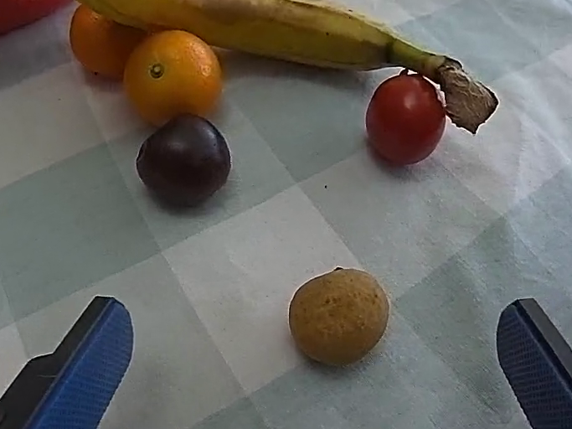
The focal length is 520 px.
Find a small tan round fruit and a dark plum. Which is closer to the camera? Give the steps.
Small tan round fruit: pixel (337, 316), depth ≈ 13.4 cm
Dark plum: pixel (183, 161), depth ≈ 16.2 cm
Compare the depths: 13.4 < 16.2
Closer to the camera: small tan round fruit
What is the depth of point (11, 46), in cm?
21.3
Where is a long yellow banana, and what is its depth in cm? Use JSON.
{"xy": [245, 14], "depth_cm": 19.7}
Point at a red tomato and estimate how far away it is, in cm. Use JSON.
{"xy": [404, 120], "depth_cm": 17.7}
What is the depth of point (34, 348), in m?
0.13
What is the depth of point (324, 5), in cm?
20.5
